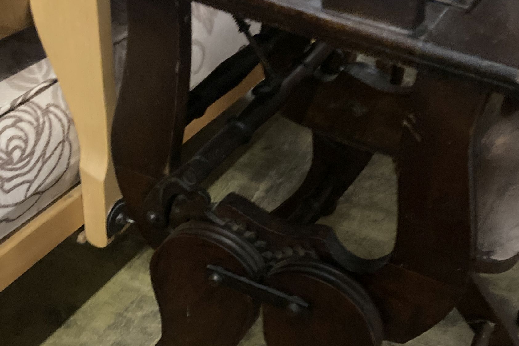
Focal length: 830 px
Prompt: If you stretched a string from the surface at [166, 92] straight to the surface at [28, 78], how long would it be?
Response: 21.1 centimetres

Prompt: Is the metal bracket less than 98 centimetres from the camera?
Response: Yes

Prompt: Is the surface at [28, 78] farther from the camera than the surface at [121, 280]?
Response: No

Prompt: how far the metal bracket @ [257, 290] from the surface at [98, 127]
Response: 26.7 centimetres

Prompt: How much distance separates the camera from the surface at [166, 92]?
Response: 67.6 centimetres

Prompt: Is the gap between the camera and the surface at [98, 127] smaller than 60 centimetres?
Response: No

